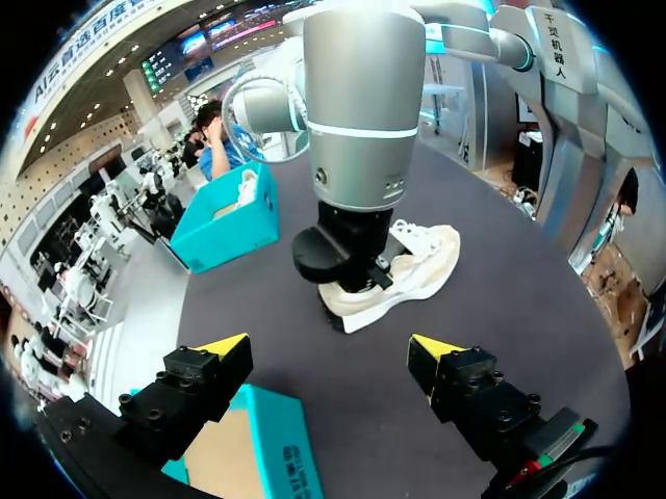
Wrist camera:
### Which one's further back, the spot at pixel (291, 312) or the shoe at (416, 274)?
the spot at pixel (291, 312)

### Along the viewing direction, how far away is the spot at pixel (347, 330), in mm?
356 millimetres

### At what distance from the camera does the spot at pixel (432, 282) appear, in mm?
351 millimetres

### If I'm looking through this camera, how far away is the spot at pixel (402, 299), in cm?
36.1 centimetres

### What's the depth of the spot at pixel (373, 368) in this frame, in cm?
31.2 centimetres

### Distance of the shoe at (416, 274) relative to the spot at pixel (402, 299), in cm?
5.4 centimetres

